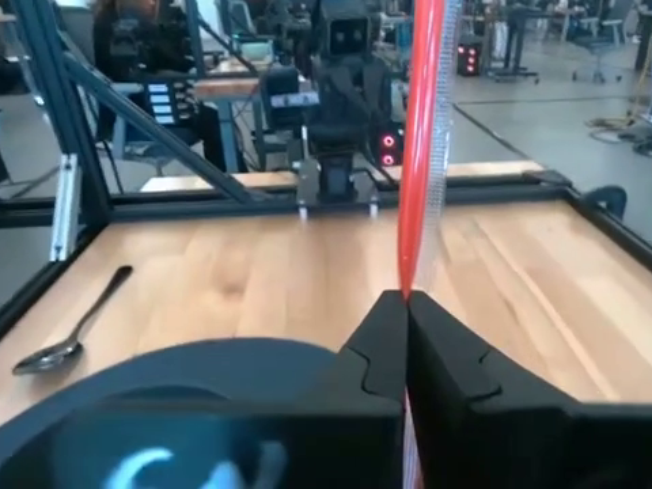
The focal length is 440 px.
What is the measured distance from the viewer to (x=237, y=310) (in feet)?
1.701

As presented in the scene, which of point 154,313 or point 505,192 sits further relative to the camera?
point 505,192

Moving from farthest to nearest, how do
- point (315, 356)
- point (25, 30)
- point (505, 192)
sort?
point (505, 192) → point (25, 30) → point (315, 356)

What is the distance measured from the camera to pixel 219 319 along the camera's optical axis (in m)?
0.504

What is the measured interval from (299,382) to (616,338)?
1.071 ft

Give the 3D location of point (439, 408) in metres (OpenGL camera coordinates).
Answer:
(0.019, -0.027, -0.071)

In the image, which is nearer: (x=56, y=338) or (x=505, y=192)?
(x=56, y=338)

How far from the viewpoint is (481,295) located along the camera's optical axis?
518mm

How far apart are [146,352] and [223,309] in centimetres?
9.8

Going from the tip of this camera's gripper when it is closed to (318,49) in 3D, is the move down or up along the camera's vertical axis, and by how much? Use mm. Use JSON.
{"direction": "up", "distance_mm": 237}

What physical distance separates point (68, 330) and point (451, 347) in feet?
1.738

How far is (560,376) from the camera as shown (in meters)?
0.396

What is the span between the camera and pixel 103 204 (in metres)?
0.674

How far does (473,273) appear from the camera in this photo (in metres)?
0.562

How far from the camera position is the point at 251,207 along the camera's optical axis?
732 millimetres

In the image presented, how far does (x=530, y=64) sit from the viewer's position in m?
4.137

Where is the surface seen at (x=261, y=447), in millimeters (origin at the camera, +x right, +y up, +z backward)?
(-5, -16, -36)

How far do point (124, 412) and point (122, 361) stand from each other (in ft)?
1.472

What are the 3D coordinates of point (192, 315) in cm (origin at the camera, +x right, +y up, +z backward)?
(-15.1, -8.1, -51.5)

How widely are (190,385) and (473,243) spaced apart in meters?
0.424

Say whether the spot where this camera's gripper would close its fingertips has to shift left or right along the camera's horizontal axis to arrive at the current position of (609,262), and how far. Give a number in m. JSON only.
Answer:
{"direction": "right", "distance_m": 0.362}

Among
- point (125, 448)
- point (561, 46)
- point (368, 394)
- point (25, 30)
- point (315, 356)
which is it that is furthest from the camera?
point (561, 46)

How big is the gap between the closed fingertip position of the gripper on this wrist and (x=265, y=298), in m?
0.441

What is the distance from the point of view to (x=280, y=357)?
43.2cm

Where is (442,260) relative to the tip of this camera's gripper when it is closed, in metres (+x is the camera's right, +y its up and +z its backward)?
(0.141, -0.004, -0.486)

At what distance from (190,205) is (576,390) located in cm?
60.2
